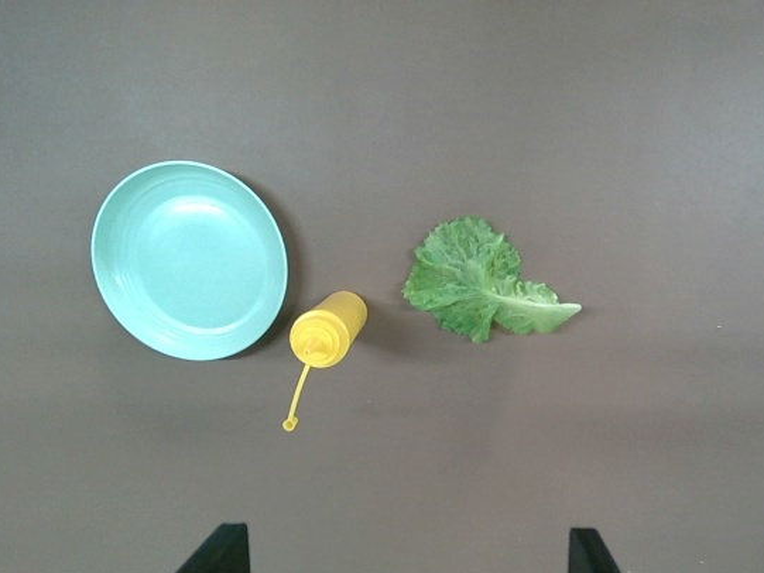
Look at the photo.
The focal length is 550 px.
Operator: Pushing the green lettuce leaf away from the yellow squeeze bottle at pixel x=322, y=335: left or right, camera view?
Robot: right
Operator: Which direction, left or right, is a sideways-moving arm going if it passes over the green lettuce leaf before the yellow squeeze bottle at pixel x=322, y=335?
Robot: left
